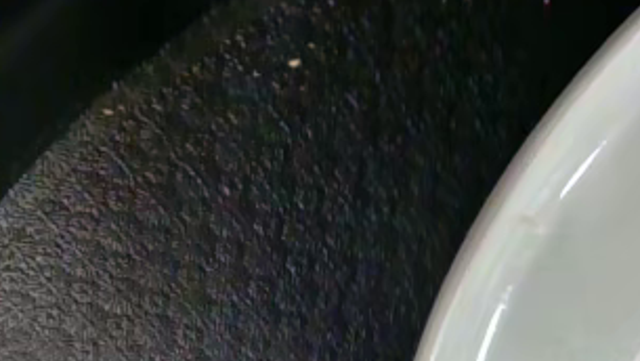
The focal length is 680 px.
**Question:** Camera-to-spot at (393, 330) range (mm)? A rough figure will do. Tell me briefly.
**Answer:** Estimated at 96 mm.

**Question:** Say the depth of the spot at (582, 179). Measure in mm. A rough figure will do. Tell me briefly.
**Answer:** Somewhere near 88 mm.

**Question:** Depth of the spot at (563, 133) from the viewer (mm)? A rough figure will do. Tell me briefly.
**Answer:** Maybe 86 mm.

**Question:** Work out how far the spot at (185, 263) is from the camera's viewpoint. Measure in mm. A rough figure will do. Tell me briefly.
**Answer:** 95 mm, roughly.

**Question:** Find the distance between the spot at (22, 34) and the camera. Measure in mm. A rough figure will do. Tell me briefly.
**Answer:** About 83 mm.

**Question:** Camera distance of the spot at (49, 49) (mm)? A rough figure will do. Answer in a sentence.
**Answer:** The camera is 84 mm from the spot at (49, 49).

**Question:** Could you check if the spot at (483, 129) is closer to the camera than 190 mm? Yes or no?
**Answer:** yes

